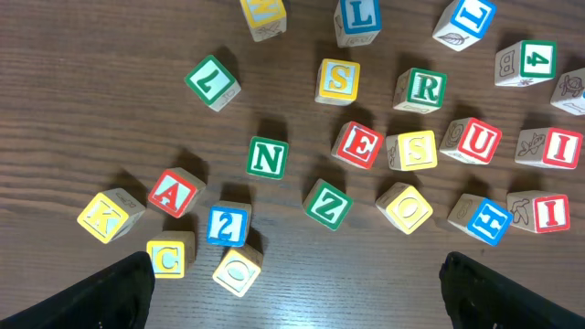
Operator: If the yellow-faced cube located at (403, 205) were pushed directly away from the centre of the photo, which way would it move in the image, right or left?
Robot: right
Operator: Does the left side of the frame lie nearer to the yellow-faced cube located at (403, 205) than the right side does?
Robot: no
